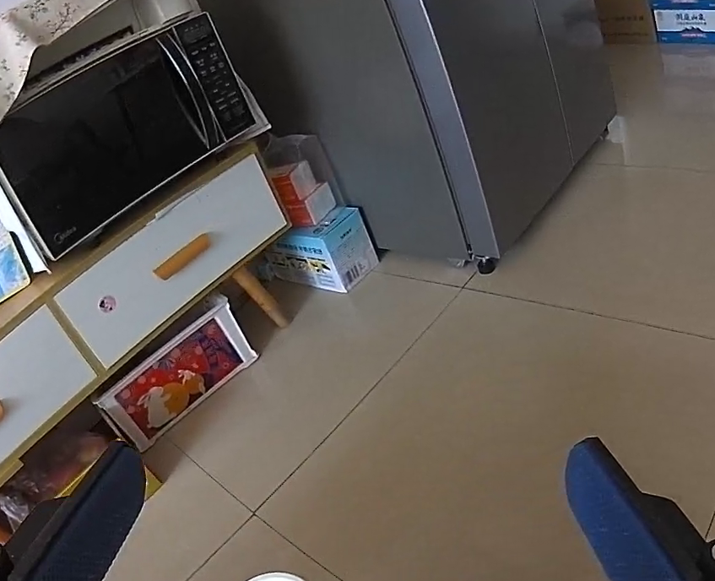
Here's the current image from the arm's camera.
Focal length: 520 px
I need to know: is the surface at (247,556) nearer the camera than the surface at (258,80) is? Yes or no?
Yes.
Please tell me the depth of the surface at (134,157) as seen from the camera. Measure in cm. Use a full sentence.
Along the camera's viewing axis, the surface at (134,157) is 79.3 cm out.
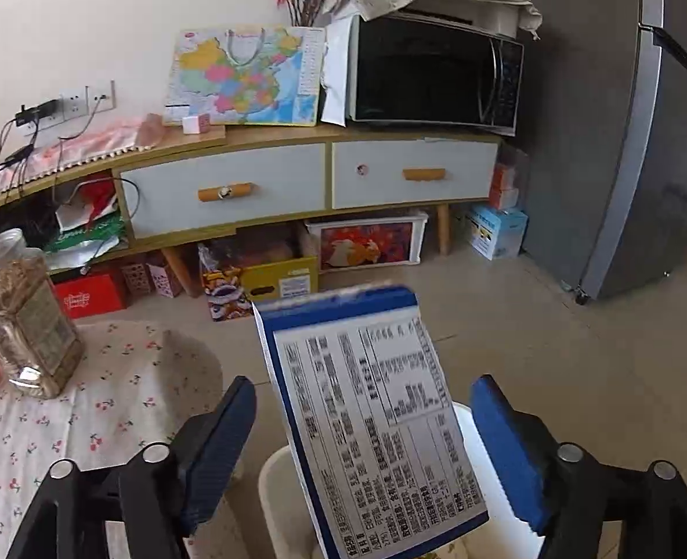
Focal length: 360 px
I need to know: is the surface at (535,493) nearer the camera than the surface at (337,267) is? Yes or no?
Yes.
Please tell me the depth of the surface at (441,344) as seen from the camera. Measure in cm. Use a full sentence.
Along the camera's viewing axis, the surface at (441,344) is 78.6 cm out.
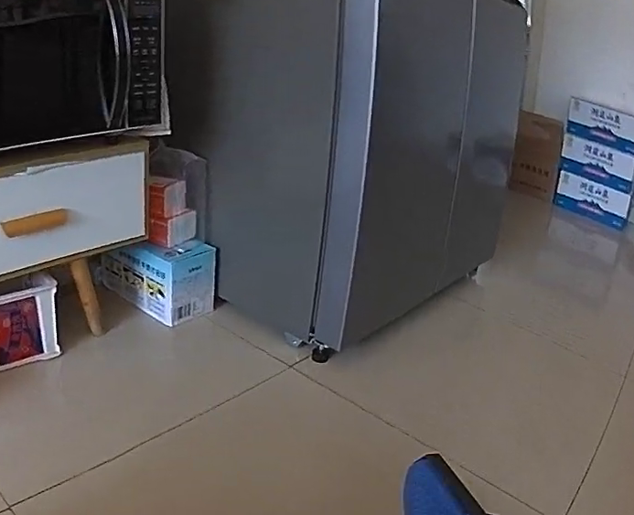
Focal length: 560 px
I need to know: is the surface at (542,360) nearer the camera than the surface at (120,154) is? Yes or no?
No.
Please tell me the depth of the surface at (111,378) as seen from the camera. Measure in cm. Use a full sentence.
Along the camera's viewing axis, the surface at (111,378) is 96.7 cm out.
